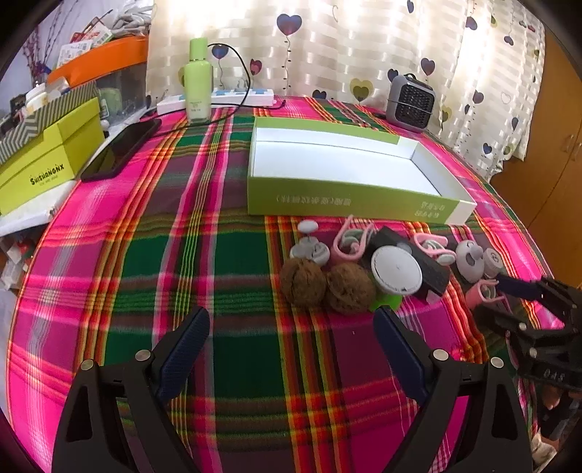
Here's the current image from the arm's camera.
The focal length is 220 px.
Question: How far back from the lens is the point at x=193, y=399? Roughly is fine.
Answer: It's roughly 88 mm from the lens.

Question: Report the depth value at the point at x=407, y=217. Roughly is fine.
Answer: The camera is 190 mm from the point at x=407, y=217.

Question: Range to the point at x=139, y=108? Roughly is fine.
Answer: 402 mm from the camera.

